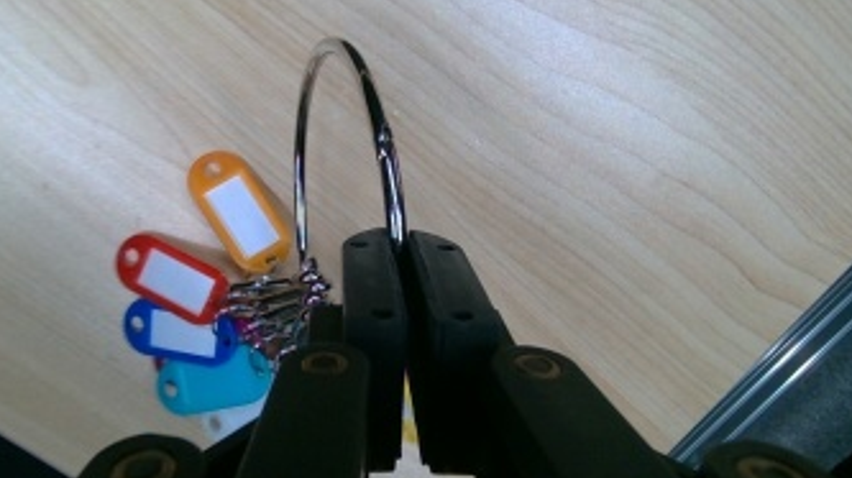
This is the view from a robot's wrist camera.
(1) If the robot clears objects from left to right in the image, which does it pick first, the orange tag at x=226, y=187 or the wood grain?
Solution: the orange tag
(2) If a detector's box for the wood grain landed squarely on the orange tag at x=226, y=187, is the box displaced to the left or right of where it belongs?
Solution: left
(3) Plotting raw top-origin pixel (x, y) centers on a standard y-up chart, which point sits nearer the chart's top, the orange tag at x=226, y=187 or the wood grain?
Solution: the orange tag
